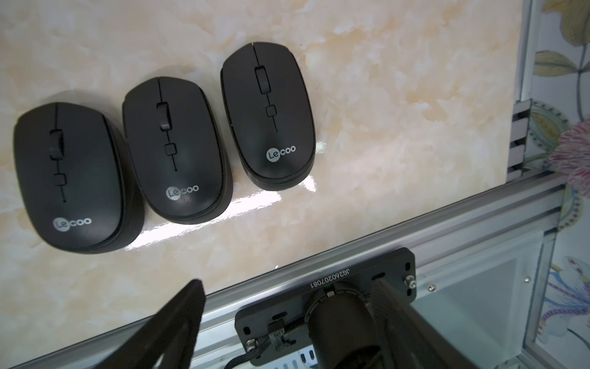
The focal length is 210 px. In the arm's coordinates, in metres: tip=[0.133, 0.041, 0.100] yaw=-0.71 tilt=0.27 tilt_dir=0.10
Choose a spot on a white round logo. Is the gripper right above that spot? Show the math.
White round logo: at (273, 154)
Spot straight below the gripper: (270, 209)
Offset right in the picture ≈ 0.000 m
Offset up in the picture ≈ 0.051 m
Picture right, in the arm's axes = (cos(yaw), sin(yaw)) = (cos(-0.71), sin(-0.71)) = (0.758, -0.652)
Picture up, in the arm's axes = (-sin(yaw), cos(yaw)) = (0.652, 0.758)
Move = offset right × picture right + offset up × picture up = 0.000 × (0.758, -0.652) + 0.051 × (0.652, 0.758) = (0.033, 0.039) m
Goal = tip + move = (0.133, 0.041) + (0.033, 0.039) = (0.166, 0.080) m
Length of the move = √(0.033² + 0.039²) = 0.051 m
Lined up (within 0.02 m)? 0.051 ≥ 0.02, so no
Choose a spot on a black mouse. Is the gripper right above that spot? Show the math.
Black mouse: at (263, 85)
Spot straight below the gripper: (270, 209)
Offset right in the picture ≈ -0.007 m
Offset up in the picture ≈ 0.092 m
Picture right, in the arm's axes = (cos(yaw), sin(yaw)) = (cos(-0.71), sin(-0.71)) = (0.758, -0.652)
Picture up, in the arm's axes = (-sin(yaw), cos(yaw)) = (0.652, 0.758)
Move = offset right × picture right + offset up × picture up = -0.007 × (0.758, -0.652) + 0.092 × (0.652, 0.758) = (0.055, 0.074) m
Goal = tip + move = (0.133, 0.041) + (0.055, 0.074) = (0.188, 0.115) m
Length of the move = √(0.055² + 0.074²) = 0.092 m
Lined up (within 0.02 m)? 0.092 ≥ 0.02, so no
